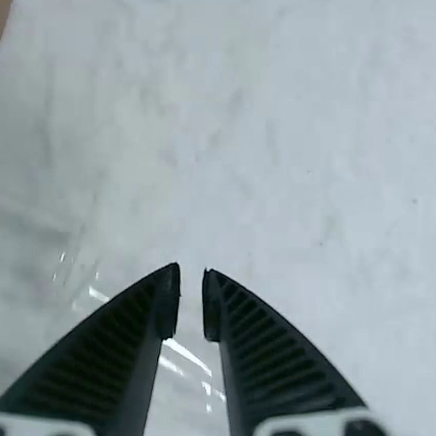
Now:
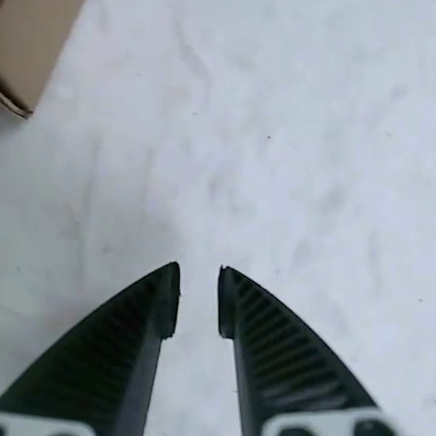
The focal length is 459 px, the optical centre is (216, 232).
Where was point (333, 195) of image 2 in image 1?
[245, 112]
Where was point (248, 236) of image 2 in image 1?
[179, 148]
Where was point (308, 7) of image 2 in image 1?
out of view
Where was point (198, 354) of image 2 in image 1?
[146, 240]
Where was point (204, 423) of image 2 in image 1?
hidden
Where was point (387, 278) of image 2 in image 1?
[290, 174]
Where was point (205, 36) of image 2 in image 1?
out of view
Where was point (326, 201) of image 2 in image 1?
[239, 117]
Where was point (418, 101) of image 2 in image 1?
[311, 30]
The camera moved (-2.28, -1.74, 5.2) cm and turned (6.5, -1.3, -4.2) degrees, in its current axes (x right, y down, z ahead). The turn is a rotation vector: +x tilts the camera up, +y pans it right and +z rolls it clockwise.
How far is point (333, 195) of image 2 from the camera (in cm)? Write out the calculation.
Same point in image 1: (245, 112)
Lens distortion: small
Corrected for the turn = (245, 112) rotated by (-6.5, 1.3, 4.2) degrees = (261, 169)
Shift in x = 261 - 333 = -72 px
Pixels from centre = 261 - 216 = 45 px
Depth = (focal length · move right - pixels from centre · move ahead) / shift = (459 · (-2.28) - 45 · 5.2) / (-72) = (-1046.52 - 234) / (-72) = -1280.52 / (-72) = 17.8 cm
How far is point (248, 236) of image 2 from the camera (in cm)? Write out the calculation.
Same point in image 1: (179, 148)
Lens distortion: small
Corrected for the turn = (179, 148) rotated by (-6.5, 1.3, 4.2) degrees = (194, 199)
Shift in x = 194 - 248 = -54 px
Pixels from centre = 194 - 216 = -22 px
Depth = (focal length · move right - pixels from centre · move ahead) / shift = (459 · (-2.28) - (-22) · 5.2) / (-54) = (-1046.52 - (-114.4)) / (-54) = -932.12 / (-54) = 17.3 cm
